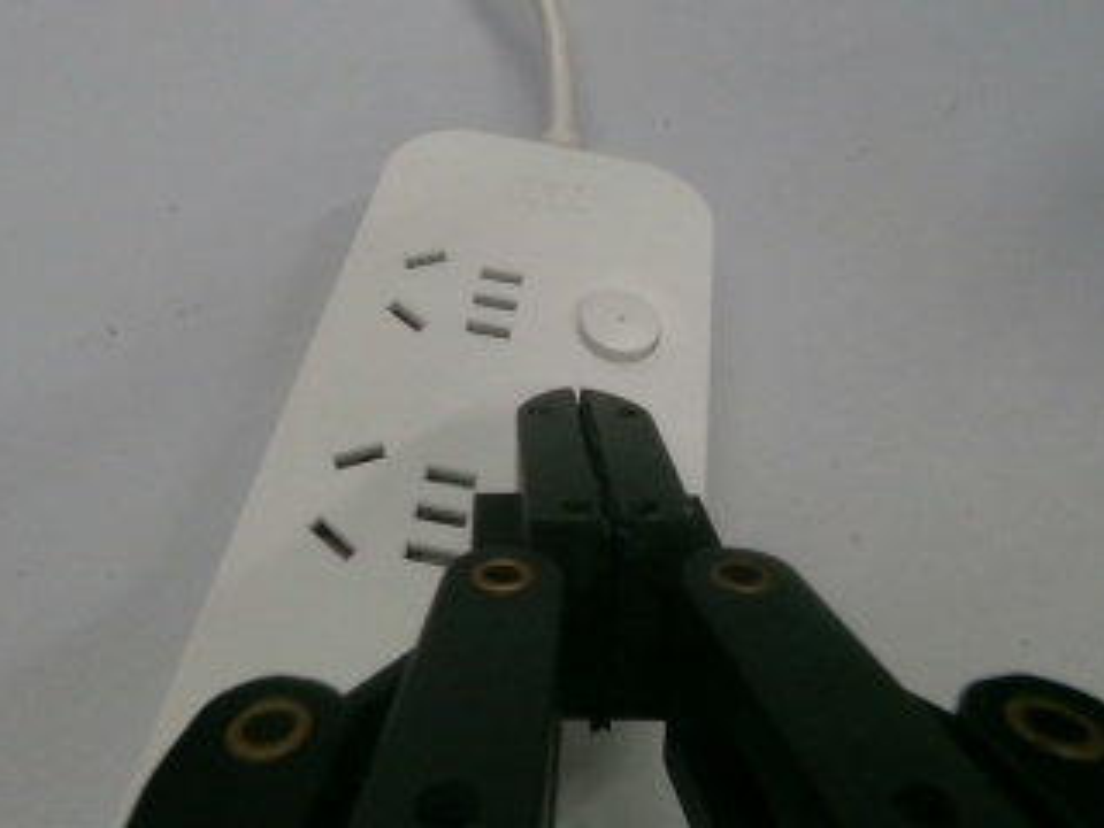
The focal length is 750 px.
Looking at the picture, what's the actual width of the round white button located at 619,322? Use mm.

14 mm

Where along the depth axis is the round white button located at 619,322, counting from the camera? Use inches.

5.0 in

